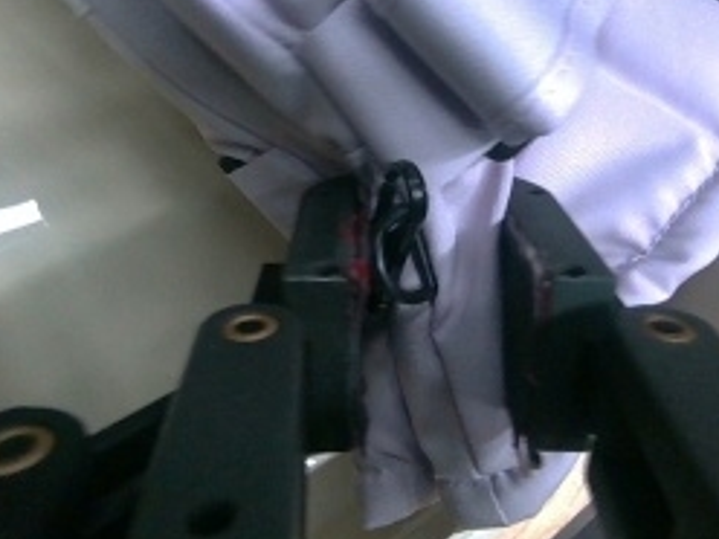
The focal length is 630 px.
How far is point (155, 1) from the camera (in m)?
0.095
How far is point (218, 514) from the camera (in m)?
0.050
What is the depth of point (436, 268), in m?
0.088
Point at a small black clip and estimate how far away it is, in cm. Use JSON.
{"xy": [398, 244], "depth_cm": 8.6}
